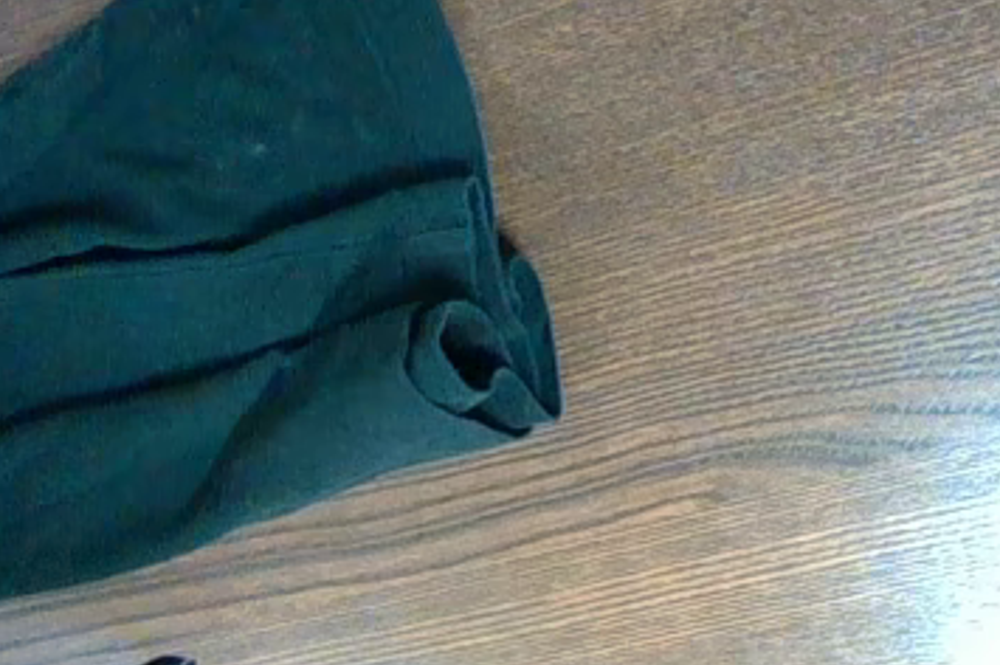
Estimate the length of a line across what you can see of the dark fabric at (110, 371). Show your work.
Actual span: about 15.3 cm
Opposite edges: (10, 82), (173, 553)
Apparent span = sqrt((173 - 10)^2 + (553 - 82)^2) = 498 px
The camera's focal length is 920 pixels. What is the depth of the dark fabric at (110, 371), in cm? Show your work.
Depth = focal length * actual span / apparent span = 920 * 15.3 / 498 = 28.3 cm
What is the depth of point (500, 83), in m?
0.261
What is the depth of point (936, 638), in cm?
27.5
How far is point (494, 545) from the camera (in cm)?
28.6
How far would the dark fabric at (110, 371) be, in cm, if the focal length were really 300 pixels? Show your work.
Depth = focal length * actual span / apparent span = 300 * 15.3 / 498 = 9.2 cm
